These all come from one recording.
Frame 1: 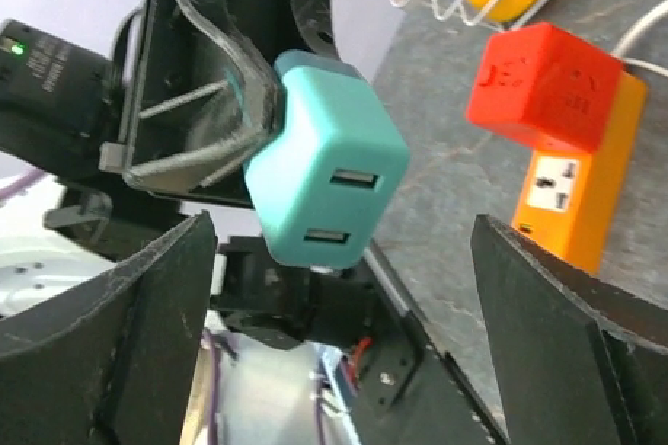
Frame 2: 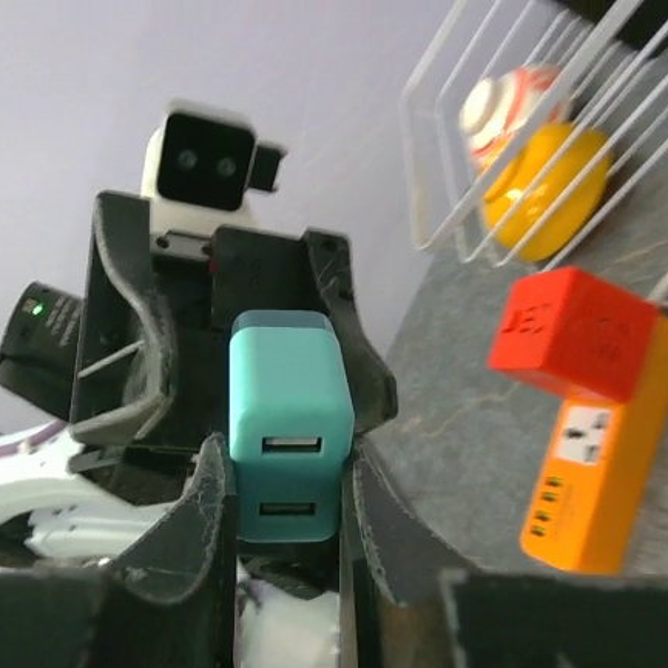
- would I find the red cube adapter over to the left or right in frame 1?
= right
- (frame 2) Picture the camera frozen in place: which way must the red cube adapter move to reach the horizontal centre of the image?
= left
